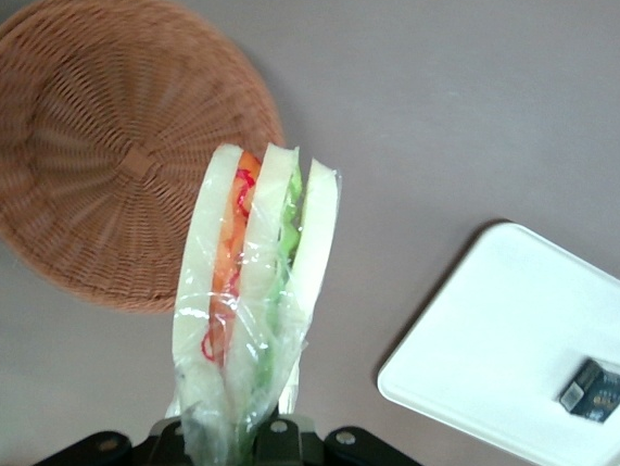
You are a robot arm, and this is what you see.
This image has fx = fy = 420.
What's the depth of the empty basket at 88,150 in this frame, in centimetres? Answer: Its depth is about 41.0 centimeters.
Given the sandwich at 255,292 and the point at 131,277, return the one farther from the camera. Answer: The point at 131,277 is the farther one.
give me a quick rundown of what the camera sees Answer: A wrapped sandwich is at the black gripper, over a plain grey surface. There's a round brown wicker basket at the upper left and a white tray at the right with a small dark box on it.
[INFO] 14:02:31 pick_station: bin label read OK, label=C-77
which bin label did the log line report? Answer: The log reported bin label C-77.
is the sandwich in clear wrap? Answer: Yes, it's in clear plastic wrap.
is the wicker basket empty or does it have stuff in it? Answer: The basket looks empty.
